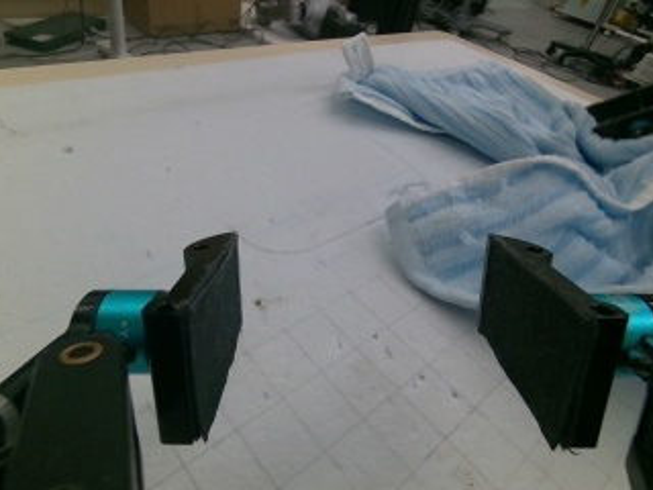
the towel seen at (580, 205) or the spot at pixel (241, 466) nearer to camera The spot at pixel (241, 466)
the spot at pixel (315, 282) or the spot at pixel (345, 101) nearer to camera The spot at pixel (315, 282)
the spot at pixel (345, 250) or the spot at pixel (45, 52) nearer to camera The spot at pixel (345, 250)
distance from the spot at pixel (315, 282) to the towel seen at (580, 205)? A rough figure will do. About 0.14 meters
